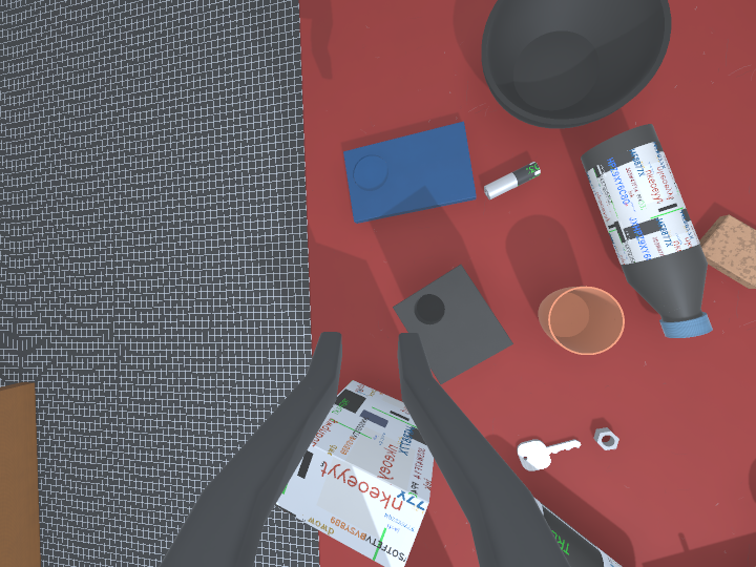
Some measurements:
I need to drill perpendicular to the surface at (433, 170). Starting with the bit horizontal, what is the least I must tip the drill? Around 90°
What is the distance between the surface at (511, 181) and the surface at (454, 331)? Around 15.8cm
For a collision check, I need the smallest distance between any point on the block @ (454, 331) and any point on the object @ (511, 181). Around 7.2cm
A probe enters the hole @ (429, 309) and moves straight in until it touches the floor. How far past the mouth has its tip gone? Around 2.2cm
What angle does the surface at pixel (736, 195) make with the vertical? Around 90°
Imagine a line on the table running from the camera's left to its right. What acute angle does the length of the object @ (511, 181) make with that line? Around 25°
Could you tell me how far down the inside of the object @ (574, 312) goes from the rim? Around 5.2cm
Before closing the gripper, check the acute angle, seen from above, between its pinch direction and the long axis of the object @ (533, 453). Around 22°
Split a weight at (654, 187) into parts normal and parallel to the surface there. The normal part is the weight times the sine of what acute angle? Around 88°
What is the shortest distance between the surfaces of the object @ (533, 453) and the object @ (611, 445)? Around 1.3cm
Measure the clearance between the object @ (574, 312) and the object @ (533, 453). Around 9.5cm
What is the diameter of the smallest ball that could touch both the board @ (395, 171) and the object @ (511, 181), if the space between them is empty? Around 0.9cm
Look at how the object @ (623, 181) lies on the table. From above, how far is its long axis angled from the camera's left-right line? Around 71°
